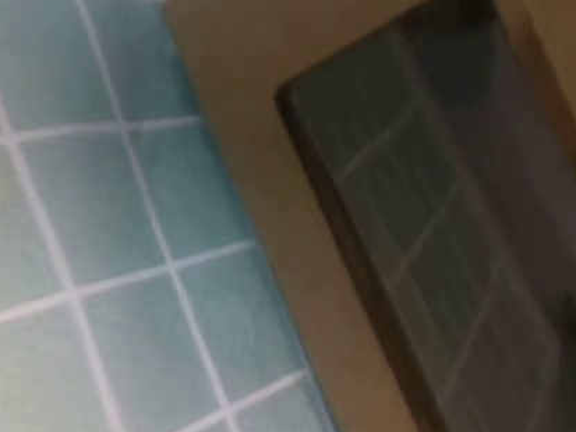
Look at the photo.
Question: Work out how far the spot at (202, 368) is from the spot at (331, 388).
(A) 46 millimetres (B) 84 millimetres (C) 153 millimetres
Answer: (A)

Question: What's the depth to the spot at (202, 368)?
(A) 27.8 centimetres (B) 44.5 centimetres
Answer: (A)

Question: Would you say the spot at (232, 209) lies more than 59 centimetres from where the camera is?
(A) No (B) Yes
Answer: (A)

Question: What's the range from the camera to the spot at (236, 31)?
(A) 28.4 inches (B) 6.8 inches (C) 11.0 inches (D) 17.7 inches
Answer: (C)

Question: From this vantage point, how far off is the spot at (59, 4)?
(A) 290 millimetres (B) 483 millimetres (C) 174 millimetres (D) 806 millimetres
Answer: (A)

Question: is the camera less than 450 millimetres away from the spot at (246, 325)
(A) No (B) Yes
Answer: (B)

